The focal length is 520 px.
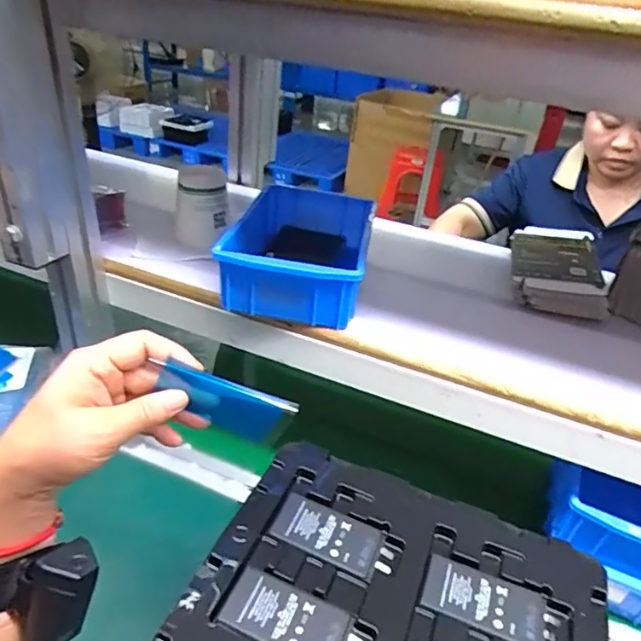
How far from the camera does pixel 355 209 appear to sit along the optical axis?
0.582 m

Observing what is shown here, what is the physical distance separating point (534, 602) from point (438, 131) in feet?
8.241

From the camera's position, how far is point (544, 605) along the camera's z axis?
378mm

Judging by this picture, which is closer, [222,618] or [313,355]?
[222,618]

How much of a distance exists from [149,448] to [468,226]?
2.433 ft

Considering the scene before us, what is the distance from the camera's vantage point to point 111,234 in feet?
1.898

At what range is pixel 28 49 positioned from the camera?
388mm

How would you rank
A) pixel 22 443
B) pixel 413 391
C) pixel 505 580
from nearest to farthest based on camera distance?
pixel 22 443, pixel 505 580, pixel 413 391

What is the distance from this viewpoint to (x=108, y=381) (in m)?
0.321

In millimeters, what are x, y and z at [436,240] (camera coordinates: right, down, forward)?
(154, -105, 691)

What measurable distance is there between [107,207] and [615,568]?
0.619 metres

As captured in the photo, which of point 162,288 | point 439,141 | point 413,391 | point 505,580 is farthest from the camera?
point 439,141

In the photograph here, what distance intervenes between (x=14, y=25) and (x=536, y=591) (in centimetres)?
54.7

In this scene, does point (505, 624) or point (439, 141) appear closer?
point (505, 624)

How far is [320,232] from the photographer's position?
1.959 feet

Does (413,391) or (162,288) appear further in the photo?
(162,288)

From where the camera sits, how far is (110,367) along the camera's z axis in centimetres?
31.9

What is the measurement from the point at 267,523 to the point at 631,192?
36.74 inches

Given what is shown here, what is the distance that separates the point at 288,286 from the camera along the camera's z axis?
1.468 feet

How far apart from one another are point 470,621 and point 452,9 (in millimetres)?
391

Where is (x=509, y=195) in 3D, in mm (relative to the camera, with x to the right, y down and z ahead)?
(373, -247, 1034)

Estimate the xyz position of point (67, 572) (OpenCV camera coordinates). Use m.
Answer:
(-0.150, 0.150, 0.311)

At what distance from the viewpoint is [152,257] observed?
562mm
